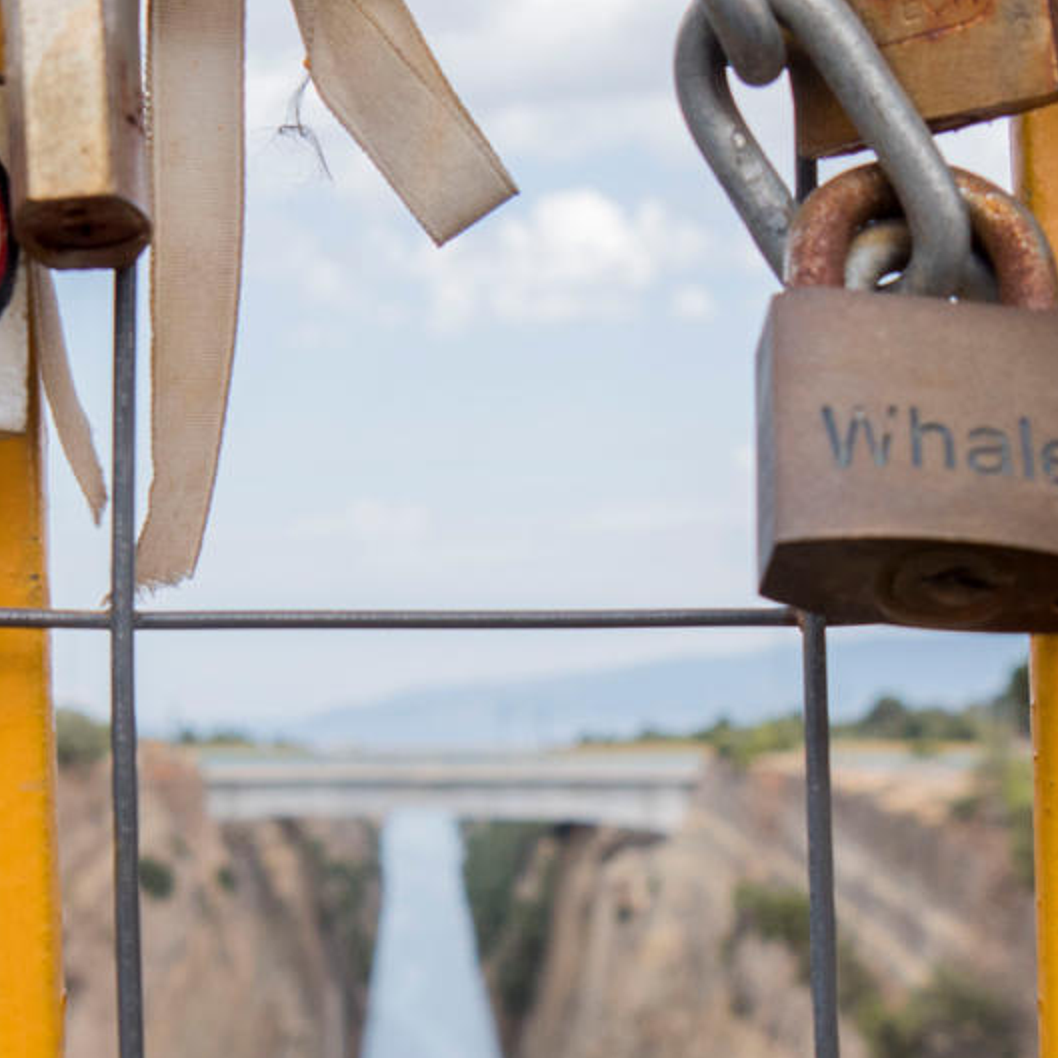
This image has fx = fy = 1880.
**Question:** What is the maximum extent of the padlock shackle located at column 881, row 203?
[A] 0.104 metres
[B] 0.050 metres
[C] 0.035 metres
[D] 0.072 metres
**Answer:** C

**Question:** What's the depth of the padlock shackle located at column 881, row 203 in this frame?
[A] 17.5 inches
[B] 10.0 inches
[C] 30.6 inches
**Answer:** B

